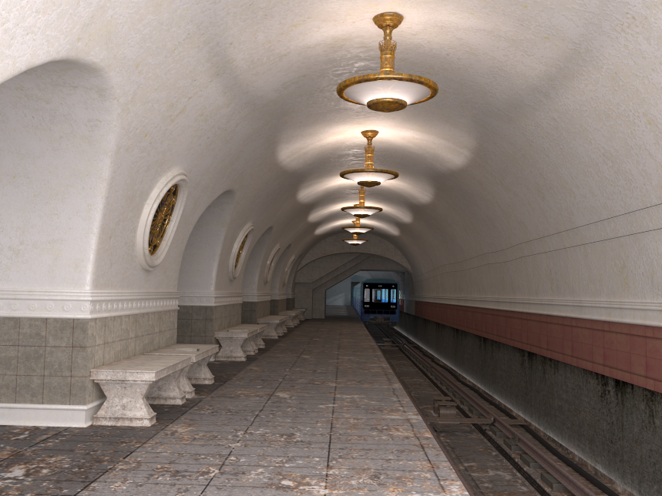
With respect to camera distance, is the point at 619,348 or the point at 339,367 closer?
the point at 619,348

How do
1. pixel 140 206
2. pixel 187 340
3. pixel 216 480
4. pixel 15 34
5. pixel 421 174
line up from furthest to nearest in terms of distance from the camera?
pixel 421 174, pixel 187 340, pixel 140 206, pixel 216 480, pixel 15 34

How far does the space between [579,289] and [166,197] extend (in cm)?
570

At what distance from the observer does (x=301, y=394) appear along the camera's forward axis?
8364 mm

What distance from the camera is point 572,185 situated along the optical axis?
863cm

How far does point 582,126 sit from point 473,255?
911 cm

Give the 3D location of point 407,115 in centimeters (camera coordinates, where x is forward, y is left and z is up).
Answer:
(1045, -117, 202)

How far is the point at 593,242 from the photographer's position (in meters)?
8.75

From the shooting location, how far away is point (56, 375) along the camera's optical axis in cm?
617

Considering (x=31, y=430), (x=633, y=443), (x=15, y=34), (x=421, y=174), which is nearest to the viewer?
(x=15, y=34)

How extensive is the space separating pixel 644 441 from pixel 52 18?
23.7 feet

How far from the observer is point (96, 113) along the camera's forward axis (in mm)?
5603

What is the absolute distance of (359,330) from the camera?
23344 millimetres

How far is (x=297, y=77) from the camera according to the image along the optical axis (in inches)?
319

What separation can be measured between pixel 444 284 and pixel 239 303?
8.97 meters

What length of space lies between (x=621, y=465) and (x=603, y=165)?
11.9 ft

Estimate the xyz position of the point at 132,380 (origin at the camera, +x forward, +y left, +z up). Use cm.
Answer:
(625, 182, -122)

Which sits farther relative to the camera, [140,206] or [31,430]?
[140,206]

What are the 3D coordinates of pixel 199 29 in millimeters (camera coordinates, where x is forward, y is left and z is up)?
(5675, 1101, 1825)

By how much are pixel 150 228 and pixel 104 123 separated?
7.25 feet

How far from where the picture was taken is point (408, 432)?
245 inches

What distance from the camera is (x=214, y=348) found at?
9123mm

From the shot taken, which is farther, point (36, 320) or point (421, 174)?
point (421, 174)
